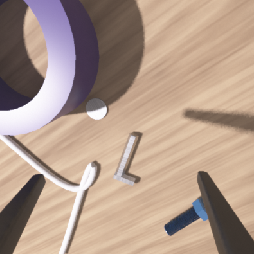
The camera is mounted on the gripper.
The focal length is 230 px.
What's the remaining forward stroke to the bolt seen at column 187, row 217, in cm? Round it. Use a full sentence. The fingertips would draw level with the bolt seen at column 187, row 217 after a forward move of 5 centimetres.
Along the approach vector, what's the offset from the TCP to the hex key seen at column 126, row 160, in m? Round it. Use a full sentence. The approach depth from the fingertips to the hex key seen at column 126, row 160 is about 0.08 metres.
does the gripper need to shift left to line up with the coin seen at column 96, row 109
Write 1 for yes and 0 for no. 1
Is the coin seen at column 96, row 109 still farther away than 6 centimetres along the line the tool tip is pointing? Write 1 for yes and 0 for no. 1
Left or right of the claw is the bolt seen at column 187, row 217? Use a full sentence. To line up with the bolt seen at column 187, row 217, the gripper must shift right.
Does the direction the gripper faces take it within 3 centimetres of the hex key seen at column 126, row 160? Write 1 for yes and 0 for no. 0
